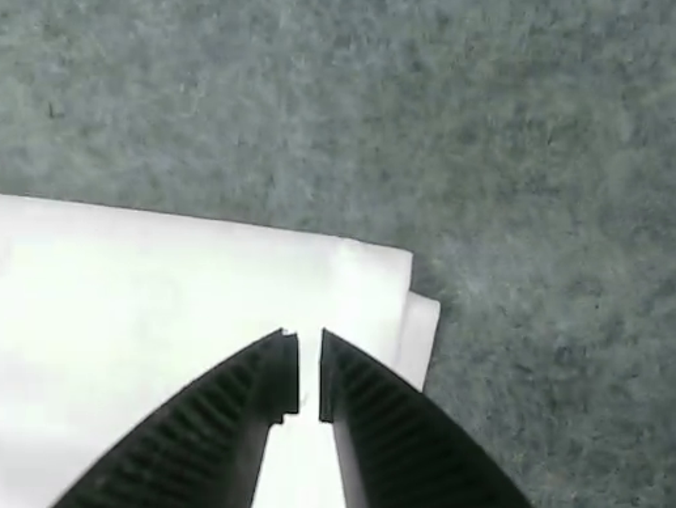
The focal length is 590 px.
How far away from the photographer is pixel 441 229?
0.498 ft

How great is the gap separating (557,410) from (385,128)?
0.296 ft

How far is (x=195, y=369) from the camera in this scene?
0.536 ft

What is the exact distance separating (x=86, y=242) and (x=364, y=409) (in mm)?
91

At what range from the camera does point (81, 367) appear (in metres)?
0.164

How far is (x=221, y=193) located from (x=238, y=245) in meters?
0.014

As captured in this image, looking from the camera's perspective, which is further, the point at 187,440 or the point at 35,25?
the point at 35,25

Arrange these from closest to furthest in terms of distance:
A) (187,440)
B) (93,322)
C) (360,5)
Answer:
1. (187,440)
2. (360,5)
3. (93,322)

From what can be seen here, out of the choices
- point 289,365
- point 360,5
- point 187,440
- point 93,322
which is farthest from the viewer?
point 93,322

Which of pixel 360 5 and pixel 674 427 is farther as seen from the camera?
pixel 674 427

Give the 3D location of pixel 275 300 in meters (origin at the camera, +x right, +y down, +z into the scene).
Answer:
(-0.017, 0.012, 0.157)

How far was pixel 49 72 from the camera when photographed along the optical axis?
0.145m

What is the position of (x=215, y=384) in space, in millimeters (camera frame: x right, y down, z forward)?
(-22, 24, 106)

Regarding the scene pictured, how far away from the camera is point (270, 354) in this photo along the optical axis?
4.55 inches

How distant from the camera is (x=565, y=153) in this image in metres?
0.144

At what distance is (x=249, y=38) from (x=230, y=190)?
0.120ft

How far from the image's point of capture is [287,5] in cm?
13.9

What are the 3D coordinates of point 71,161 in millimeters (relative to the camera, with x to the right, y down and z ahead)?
(-67, -23, 150)

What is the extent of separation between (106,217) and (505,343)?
0.110 m

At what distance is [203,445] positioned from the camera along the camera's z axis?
9.2cm

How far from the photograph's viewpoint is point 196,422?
9.7 centimetres

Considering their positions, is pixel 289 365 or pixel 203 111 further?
pixel 203 111

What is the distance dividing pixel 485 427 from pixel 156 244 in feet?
0.338
